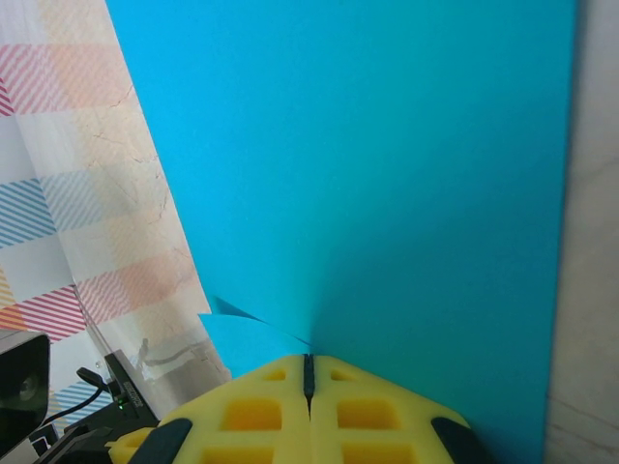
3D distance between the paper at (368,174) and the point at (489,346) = 3 cm
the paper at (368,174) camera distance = 6 cm
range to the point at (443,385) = 6 cm
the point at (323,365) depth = 8 cm
